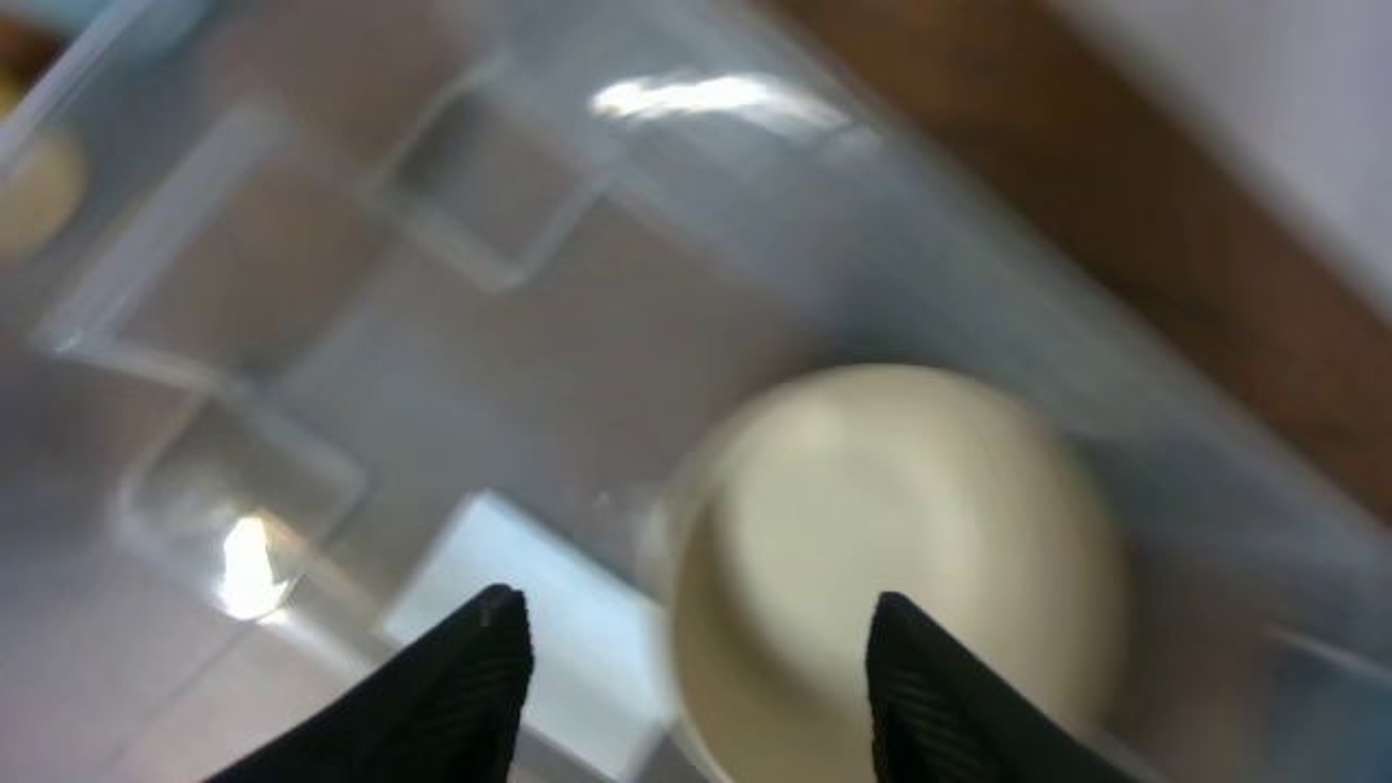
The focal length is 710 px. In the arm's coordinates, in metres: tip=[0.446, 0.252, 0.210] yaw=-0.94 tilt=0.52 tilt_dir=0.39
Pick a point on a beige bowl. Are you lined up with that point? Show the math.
Beige bowl: pixel (881, 481)
Where the gripper would land: (624, 506)
Gap right in the picture ≈ 0.112 m
Gap up in the picture ≈ 0.011 m
Picture right, in the arm's axes = (cos(yaw), sin(yaw)) = (cos(-0.94), sin(-0.94)) = (0.590, -0.808)
Picture up, in the arm's axes = (-sin(yaw), cos(yaw)) = (0.808, 0.590)
Move = gap right × picture right + gap up × picture up = 0.112 × (0.590, -0.808) + 0.011 × (0.808, 0.590) = (0.075, -0.084) m
New position = tip + move = (0.446, 0.252) + (0.075, -0.084) = (0.521, 0.168) m
Length of the move = √(0.075² + (-0.084)²) = 0.113 m
Lined up (within 0.02 m)? 0.113 ≥ 0.02, so no
